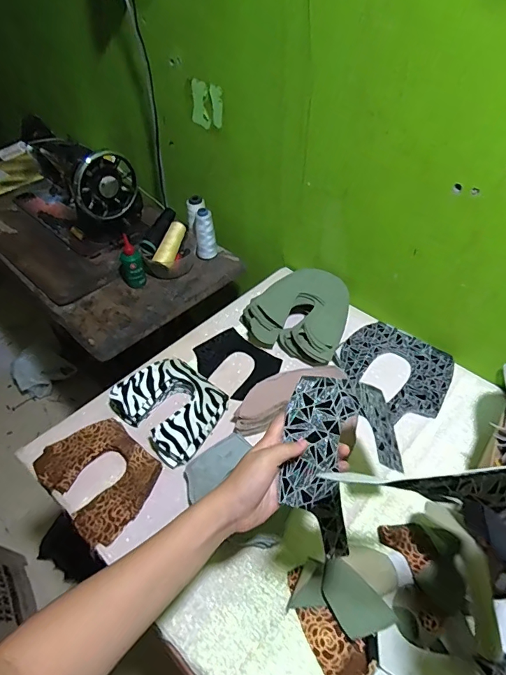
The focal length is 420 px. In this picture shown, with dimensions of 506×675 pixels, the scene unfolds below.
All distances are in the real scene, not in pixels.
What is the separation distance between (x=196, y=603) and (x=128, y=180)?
76.3 centimetres

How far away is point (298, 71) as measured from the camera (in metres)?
0.647

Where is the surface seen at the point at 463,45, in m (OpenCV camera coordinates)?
(0.240, -0.334, 0.486)

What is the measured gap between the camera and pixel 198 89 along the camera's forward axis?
809 millimetres

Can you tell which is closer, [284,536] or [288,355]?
[284,536]

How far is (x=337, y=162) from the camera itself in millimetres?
687

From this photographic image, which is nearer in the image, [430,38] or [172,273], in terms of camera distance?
[430,38]

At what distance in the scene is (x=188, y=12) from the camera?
2.420ft

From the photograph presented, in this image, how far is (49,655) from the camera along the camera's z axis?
30.0cm

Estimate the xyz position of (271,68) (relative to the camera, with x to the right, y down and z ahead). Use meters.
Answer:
(0.030, -0.437, 0.688)

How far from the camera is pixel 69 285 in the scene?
85.8 centimetres

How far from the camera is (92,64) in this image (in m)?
1.003

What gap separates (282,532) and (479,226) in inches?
19.31

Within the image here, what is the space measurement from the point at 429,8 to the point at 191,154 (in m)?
0.562

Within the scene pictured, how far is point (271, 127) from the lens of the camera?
0.749 metres

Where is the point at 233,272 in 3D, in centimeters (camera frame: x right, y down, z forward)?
(-4.4, -14.8, 95.7)

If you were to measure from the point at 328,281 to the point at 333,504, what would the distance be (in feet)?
1.530

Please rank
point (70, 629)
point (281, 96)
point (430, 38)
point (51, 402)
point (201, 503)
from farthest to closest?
point (51, 402) → point (281, 96) → point (430, 38) → point (201, 503) → point (70, 629)

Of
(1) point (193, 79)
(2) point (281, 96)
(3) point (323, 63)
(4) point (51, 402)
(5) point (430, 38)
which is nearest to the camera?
(5) point (430, 38)

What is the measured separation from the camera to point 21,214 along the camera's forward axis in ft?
3.389

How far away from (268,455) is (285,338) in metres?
0.373

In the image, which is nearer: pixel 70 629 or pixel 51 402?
pixel 70 629

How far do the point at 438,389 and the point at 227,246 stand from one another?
57.5cm
